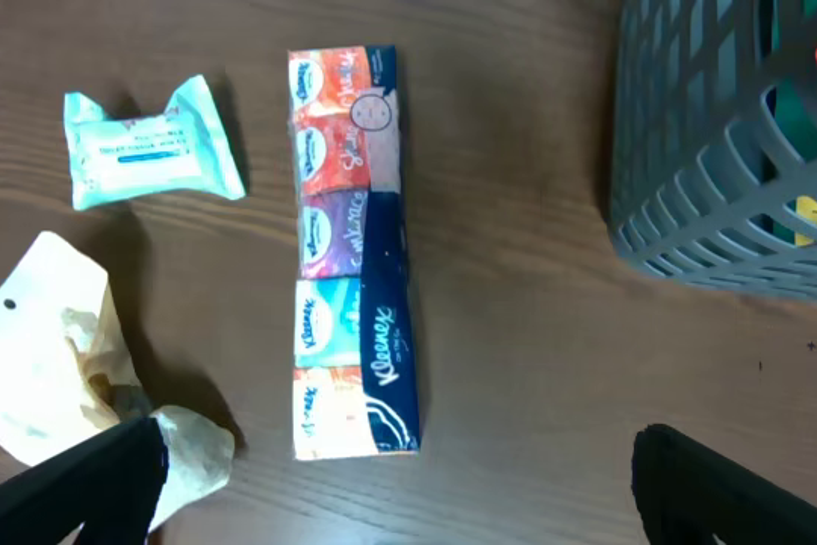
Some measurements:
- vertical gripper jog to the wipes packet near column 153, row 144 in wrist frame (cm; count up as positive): +0.5
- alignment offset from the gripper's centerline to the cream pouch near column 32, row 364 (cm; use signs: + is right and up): -24.9, -13.0
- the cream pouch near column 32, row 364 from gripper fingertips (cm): 34.5
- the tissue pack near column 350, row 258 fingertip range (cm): 21.0
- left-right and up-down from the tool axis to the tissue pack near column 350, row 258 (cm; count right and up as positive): -2.8, -5.1
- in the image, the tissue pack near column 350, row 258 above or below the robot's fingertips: above
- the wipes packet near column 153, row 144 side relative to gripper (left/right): left
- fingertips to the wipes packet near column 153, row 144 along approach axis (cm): 26.5
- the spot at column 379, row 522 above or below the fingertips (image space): below
